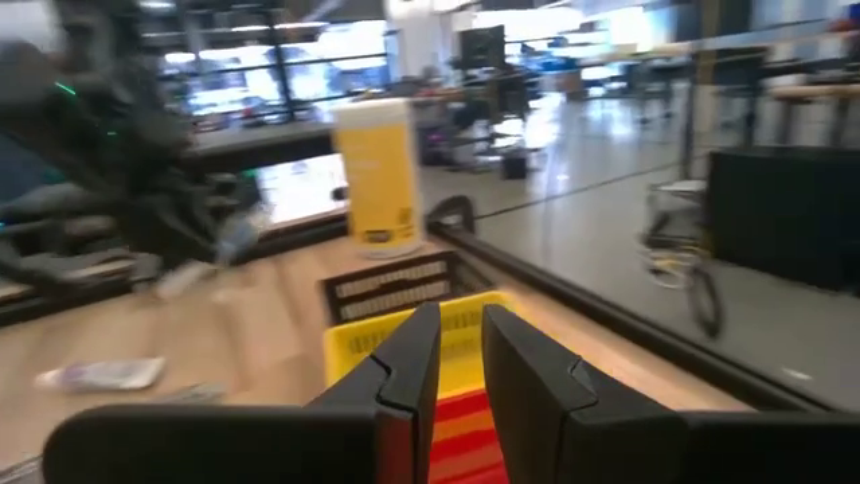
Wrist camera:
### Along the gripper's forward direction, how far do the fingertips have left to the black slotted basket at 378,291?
~32.8cm

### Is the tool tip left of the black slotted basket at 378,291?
nope

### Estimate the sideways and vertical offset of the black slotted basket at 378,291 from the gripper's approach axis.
6.5cm left and 15.7cm down

